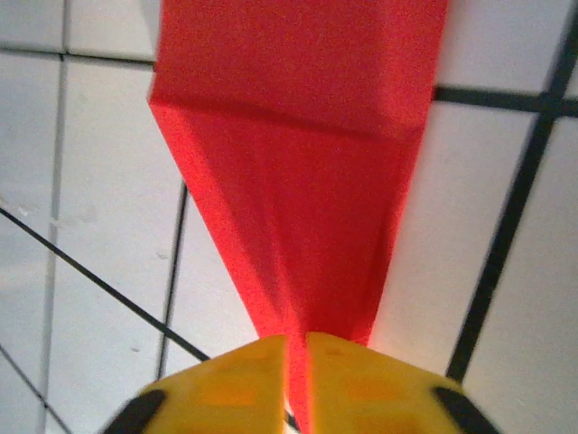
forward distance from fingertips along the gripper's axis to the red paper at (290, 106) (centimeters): 3.1
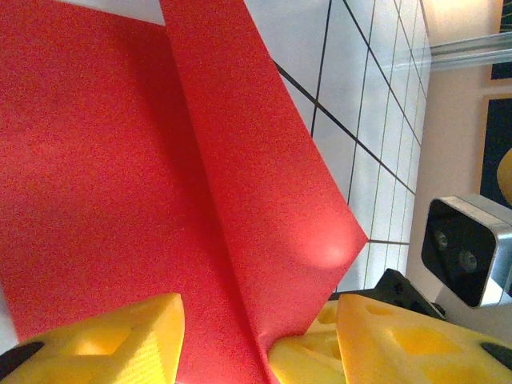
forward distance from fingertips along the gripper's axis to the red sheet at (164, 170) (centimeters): 5.2
